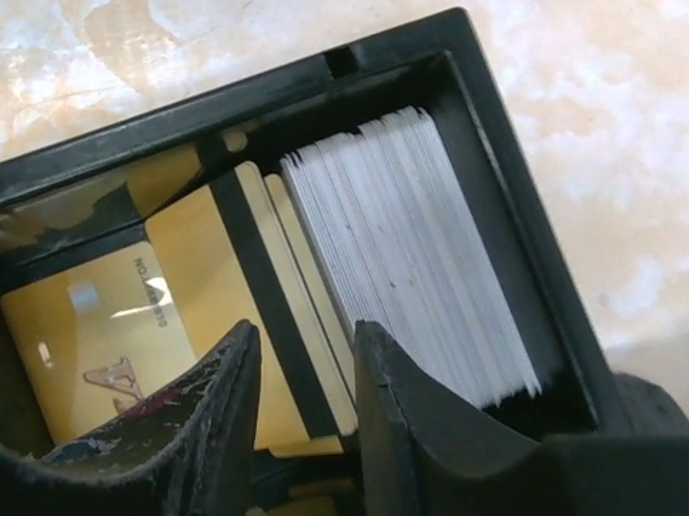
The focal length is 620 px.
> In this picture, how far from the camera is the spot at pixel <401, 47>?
149 millimeters
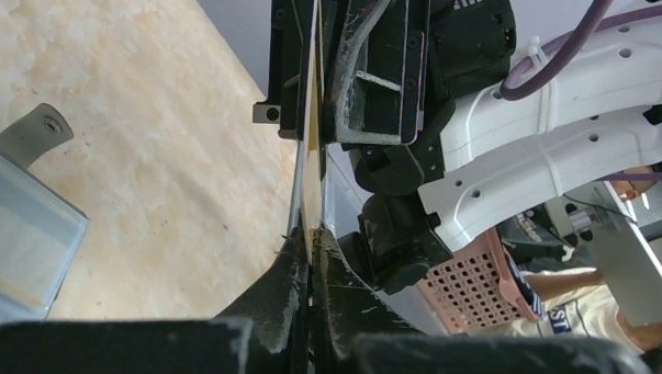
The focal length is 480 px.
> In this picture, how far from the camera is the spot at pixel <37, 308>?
211 millimeters
